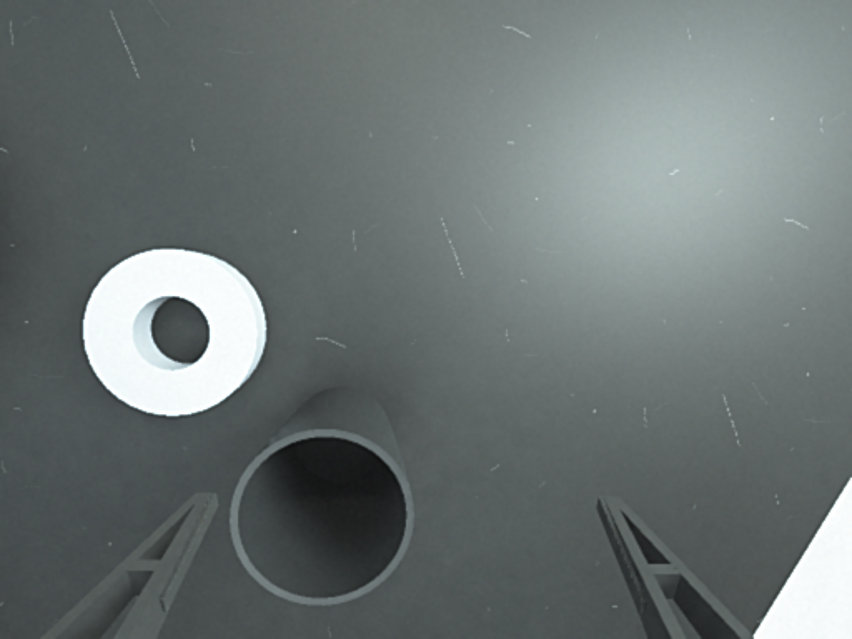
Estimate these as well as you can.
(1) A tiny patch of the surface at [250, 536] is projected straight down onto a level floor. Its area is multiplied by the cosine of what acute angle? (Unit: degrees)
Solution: 88
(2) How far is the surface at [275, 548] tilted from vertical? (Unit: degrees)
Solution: 2
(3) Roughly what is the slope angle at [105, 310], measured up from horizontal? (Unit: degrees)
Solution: 0
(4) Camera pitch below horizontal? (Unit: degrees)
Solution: 83
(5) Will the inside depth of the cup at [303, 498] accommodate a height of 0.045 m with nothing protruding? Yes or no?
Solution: Yes.
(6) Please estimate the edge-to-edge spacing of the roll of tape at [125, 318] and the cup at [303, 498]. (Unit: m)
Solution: 0.026
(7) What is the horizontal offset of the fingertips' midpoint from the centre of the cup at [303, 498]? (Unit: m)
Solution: 0.030
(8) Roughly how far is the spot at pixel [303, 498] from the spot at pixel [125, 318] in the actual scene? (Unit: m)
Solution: 0.106
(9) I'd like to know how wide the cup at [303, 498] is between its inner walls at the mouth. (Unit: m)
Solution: 0.052
